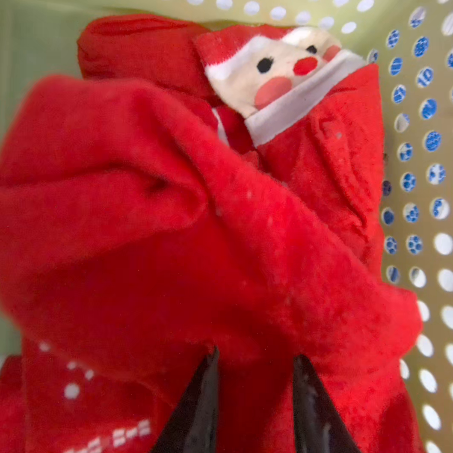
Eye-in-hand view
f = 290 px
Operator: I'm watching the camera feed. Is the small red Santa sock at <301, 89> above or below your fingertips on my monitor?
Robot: above
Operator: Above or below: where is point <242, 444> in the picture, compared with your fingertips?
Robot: below
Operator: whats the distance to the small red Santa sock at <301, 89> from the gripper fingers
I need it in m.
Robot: 0.113 metres
